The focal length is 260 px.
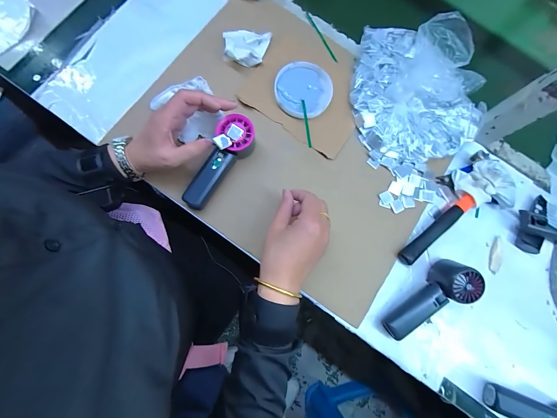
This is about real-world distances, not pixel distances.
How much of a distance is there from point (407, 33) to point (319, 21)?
16.7cm

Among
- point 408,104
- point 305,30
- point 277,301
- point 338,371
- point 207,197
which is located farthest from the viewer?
point 338,371

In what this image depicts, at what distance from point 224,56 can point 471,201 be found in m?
0.486

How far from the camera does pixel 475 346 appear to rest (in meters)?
0.419

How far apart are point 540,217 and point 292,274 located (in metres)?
0.453

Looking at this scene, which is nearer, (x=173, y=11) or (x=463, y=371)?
(x=463, y=371)

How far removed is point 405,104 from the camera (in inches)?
17.23

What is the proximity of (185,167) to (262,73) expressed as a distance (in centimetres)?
22.5

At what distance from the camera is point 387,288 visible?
1.377ft

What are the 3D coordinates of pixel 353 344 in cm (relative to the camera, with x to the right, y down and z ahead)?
(29.9, 53.9, 103.4)

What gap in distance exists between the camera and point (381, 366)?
0.979 meters

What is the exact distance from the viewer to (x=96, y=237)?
25.5cm

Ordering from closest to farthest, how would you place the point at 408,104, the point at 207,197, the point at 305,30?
the point at 207,197 < the point at 408,104 < the point at 305,30

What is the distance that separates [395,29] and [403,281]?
463 millimetres

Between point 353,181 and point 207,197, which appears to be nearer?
point 207,197

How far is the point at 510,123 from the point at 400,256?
0.909 feet

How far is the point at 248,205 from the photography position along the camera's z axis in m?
0.454

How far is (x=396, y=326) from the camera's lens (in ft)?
1.270

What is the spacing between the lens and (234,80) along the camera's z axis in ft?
1.580

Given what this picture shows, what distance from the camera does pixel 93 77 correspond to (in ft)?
1.504

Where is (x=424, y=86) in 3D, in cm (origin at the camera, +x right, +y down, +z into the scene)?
(22.3, -18.8, 39.9)

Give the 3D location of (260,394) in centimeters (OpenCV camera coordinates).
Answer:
(-2.0, 20.2, 28.3)

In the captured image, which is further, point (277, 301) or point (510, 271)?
point (510, 271)
